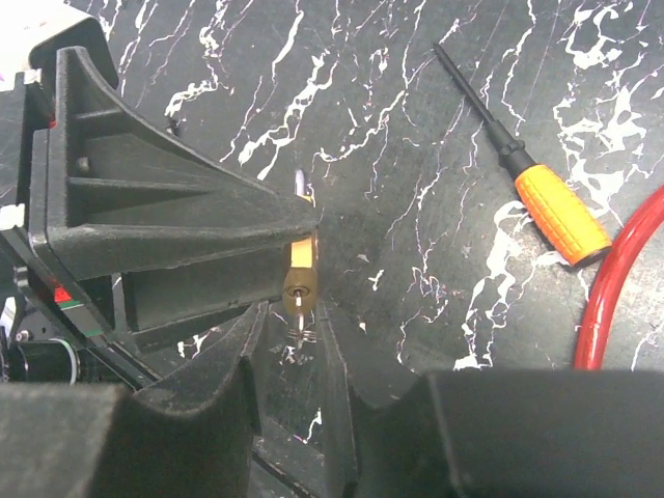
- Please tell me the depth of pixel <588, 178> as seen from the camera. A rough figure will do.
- Approximately 0.28 m.
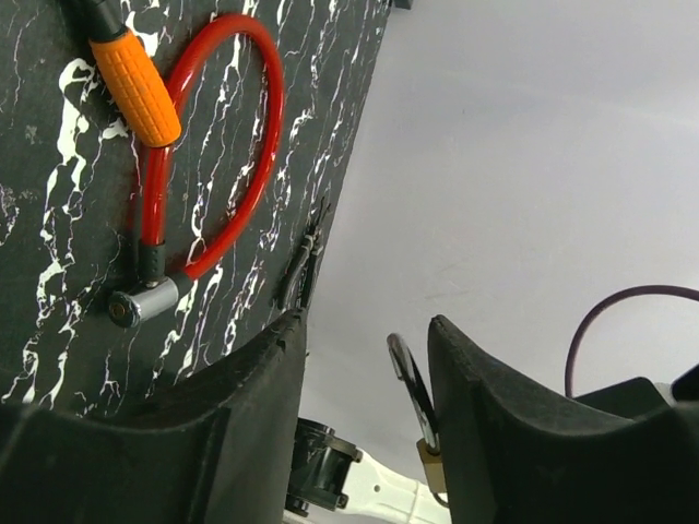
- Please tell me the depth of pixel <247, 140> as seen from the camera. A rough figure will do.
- Approximately 0.42 m.
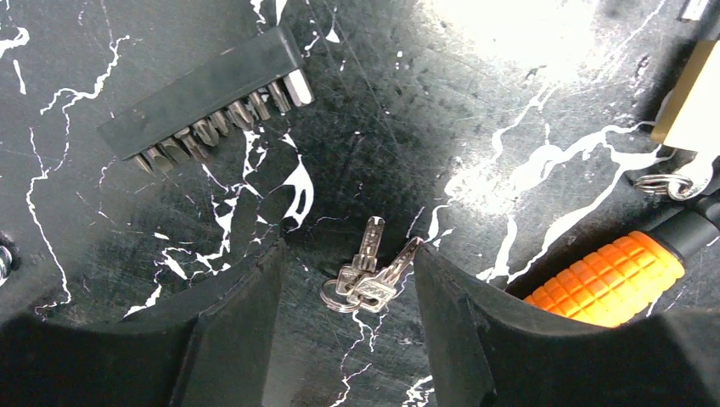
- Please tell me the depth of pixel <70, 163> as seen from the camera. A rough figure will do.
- Approximately 0.14 m.
